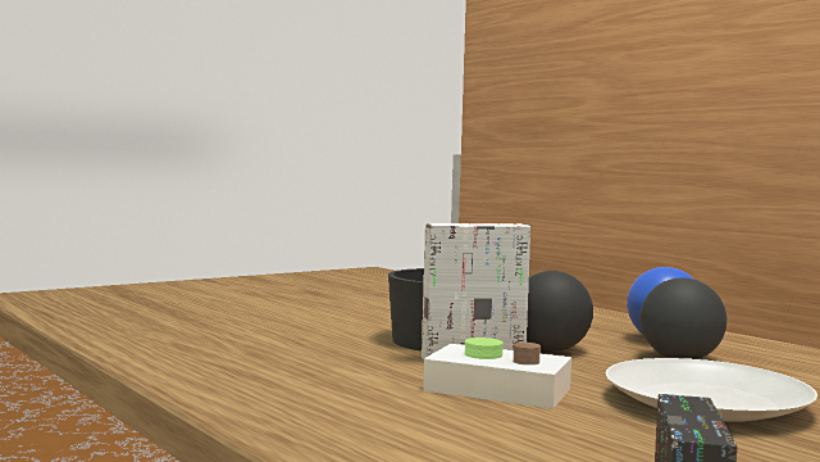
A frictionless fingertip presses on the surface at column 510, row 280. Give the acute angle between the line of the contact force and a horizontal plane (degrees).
0
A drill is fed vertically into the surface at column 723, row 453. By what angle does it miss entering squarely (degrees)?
90
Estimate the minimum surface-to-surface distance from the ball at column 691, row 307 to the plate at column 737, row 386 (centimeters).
3
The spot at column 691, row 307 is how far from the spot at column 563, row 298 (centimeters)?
10
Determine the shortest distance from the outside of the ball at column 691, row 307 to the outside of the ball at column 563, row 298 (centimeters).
4
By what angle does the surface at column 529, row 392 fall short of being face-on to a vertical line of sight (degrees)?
90
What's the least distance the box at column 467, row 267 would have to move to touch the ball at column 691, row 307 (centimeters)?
10
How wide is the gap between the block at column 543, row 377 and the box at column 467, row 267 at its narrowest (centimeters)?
3
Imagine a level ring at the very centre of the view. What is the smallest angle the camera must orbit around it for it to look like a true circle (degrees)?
85
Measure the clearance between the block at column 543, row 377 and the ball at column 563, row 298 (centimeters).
8
